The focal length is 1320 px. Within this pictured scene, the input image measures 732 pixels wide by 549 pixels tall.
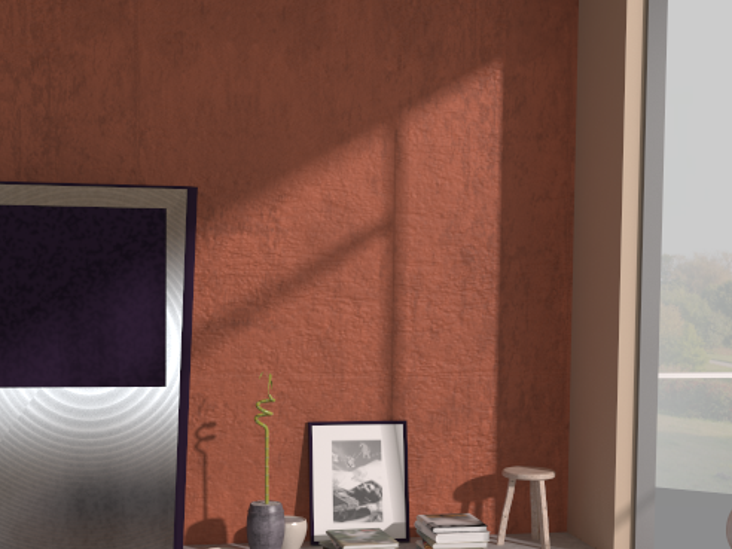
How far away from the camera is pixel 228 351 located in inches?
233

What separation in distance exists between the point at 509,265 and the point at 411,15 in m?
1.23

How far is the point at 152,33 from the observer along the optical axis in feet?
19.1

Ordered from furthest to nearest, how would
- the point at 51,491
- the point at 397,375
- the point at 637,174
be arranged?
1. the point at 397,375
2. the point at 637,174
3. the point at 51,491

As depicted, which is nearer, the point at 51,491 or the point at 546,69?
the point at 51,491

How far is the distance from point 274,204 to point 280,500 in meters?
1.34

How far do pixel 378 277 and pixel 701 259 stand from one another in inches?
681

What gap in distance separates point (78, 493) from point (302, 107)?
1962 millimetres

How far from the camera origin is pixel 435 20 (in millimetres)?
6093

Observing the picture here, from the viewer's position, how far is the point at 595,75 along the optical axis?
19.7 ft

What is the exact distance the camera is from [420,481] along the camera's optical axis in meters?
6.11

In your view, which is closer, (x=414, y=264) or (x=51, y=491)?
(x=51, y=491)

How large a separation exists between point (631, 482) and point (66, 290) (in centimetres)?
254

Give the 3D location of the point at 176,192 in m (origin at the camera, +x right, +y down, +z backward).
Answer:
(-0.78, -0.34, -5.48)

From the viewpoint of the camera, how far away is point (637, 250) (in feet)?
18.7

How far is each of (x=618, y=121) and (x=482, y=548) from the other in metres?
1.99

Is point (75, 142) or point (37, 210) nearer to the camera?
point (37, 210)

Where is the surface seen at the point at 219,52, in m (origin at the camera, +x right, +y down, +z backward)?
(-0.65, -0.98, -5.90)

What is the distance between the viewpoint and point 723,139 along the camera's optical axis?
2222 cm

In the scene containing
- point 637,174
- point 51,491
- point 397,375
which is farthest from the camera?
point 397,375

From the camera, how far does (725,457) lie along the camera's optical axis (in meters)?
22.2

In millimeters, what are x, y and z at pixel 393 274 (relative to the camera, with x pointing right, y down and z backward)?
(127, 1, -6069)

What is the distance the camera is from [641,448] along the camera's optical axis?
5680 mm
